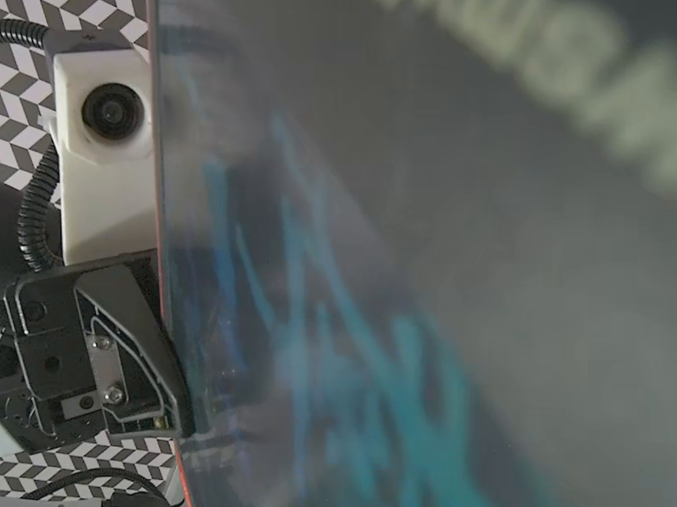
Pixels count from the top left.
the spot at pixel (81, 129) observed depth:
0.19 m
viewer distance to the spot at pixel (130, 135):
0.20 m
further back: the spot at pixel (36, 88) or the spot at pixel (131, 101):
the spot at pixel (36, 88)
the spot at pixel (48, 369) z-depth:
0.21 m
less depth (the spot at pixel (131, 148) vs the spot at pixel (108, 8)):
the spot at pixel (131, 148)
